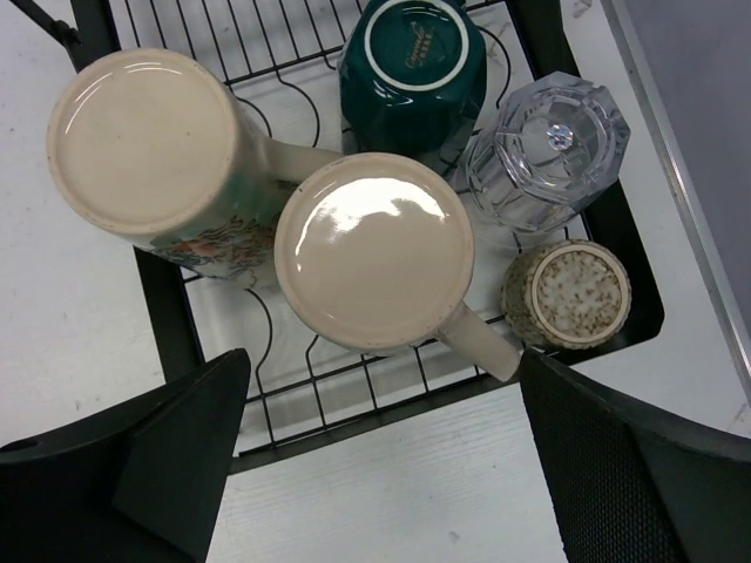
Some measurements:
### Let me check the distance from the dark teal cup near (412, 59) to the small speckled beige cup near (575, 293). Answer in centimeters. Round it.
16 cm

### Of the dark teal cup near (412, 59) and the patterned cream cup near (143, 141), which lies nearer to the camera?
the patterned cream cup

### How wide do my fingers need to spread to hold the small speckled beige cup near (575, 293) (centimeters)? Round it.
7 cm

